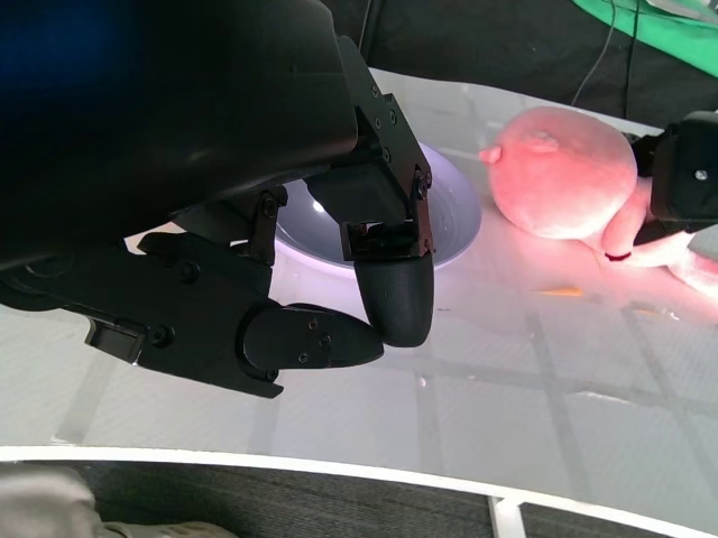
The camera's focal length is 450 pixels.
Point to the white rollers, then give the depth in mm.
I can't see the white rollers here.
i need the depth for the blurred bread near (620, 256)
There isn't a blurred bread in this view.
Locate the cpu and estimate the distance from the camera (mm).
I'd need a view that shows the cpu, and this one doesn't.
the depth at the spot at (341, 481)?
About 914 millimetres
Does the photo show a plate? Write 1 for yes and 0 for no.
1
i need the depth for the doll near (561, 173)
About 324 millimetres
